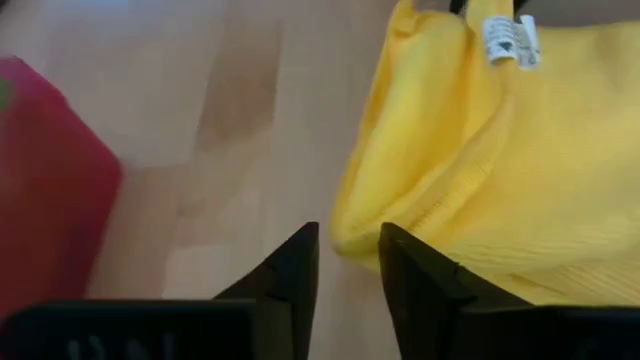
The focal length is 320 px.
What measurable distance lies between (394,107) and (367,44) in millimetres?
100

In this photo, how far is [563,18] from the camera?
0.19 metres

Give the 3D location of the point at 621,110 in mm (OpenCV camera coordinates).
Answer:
(117, -28, 125)

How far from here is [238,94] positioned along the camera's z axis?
0.20 meters

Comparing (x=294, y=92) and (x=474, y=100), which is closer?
(x=474, y=100)

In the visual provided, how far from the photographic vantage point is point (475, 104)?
0.418 feet

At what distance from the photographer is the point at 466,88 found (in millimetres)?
131

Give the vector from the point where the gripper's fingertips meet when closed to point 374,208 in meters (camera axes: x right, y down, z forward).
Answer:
(0.008, -0.010, 0.003)

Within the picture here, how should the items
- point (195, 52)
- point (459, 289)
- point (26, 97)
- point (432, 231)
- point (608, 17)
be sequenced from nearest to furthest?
point (459, 289) → point (432, 231) → point (26, 97) → point (608, 17) → point (195, 52)

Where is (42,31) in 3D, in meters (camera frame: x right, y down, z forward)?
(-0.248, -0.134, 0.284)

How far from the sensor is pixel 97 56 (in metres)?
0.25

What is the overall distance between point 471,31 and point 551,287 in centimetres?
10.7

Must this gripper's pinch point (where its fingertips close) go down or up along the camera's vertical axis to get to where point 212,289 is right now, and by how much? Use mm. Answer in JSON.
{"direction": "down", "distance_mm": 30}

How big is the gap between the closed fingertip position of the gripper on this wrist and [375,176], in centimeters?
2.4

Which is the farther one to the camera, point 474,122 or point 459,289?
point 474,122

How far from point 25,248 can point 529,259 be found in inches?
7.40

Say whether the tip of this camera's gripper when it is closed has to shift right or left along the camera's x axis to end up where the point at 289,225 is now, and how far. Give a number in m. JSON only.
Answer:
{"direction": "left", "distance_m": 0.026}

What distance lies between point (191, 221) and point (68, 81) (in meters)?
0.18

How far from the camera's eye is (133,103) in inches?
8.56

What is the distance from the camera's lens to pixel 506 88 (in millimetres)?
126

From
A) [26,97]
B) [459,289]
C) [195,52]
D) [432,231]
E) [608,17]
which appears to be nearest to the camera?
[459,289]

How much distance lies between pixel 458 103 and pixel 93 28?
0.998 ft

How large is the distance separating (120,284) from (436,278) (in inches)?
6.07

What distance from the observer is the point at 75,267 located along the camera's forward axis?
151 mm

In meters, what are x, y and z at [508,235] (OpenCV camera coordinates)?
(0.062, 0.018, 0.107)

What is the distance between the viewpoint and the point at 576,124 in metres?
0.12

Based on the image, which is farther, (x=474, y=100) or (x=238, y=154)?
(x=238, y=154)
